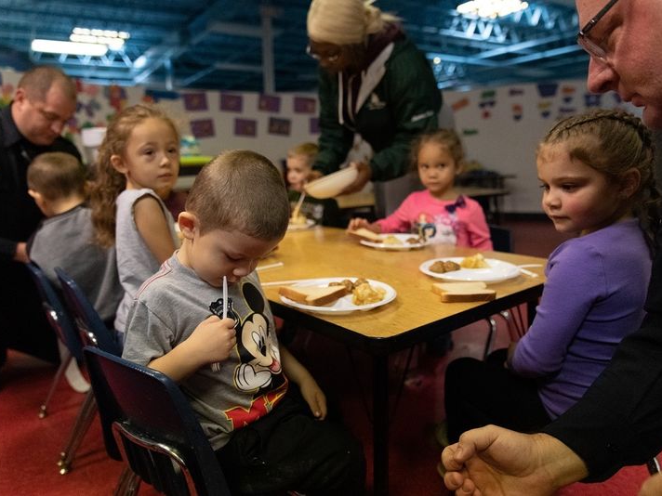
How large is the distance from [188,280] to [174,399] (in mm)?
322

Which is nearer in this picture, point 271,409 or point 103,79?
point 271,409

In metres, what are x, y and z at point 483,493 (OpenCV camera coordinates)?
(0.25, 0.40, 0.82)

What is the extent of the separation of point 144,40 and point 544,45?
8426 mm

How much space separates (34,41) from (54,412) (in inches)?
364

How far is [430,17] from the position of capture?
8788mm

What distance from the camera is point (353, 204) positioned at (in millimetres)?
3909

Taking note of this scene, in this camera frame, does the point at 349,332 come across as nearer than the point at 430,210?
Yes

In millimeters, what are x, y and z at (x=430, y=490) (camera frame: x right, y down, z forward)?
(322, 791, 1650)

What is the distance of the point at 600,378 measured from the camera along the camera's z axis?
2.98 feet

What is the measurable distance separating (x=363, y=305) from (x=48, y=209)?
5.49 ft

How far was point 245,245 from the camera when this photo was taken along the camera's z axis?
1054 mm

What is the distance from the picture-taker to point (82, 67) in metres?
11.9

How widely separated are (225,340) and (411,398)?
1469mm

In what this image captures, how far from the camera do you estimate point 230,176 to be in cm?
106

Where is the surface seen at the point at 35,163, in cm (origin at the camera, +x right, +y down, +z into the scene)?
(-129, -37, 221)

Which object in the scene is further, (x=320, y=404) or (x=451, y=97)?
(x=451, y=97)

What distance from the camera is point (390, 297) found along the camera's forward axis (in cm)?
129

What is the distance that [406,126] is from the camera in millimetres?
2582

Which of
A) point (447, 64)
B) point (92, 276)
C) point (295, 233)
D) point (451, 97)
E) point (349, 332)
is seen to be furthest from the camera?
point (447, 64)

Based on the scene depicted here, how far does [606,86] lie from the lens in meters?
0.86

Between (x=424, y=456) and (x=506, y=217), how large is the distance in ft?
23.0

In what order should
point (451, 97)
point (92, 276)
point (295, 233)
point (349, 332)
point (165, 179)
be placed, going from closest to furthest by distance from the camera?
point (349, 332) < point (165, 179) < point (92, 276) < point (295, 233) < point (451, 97)
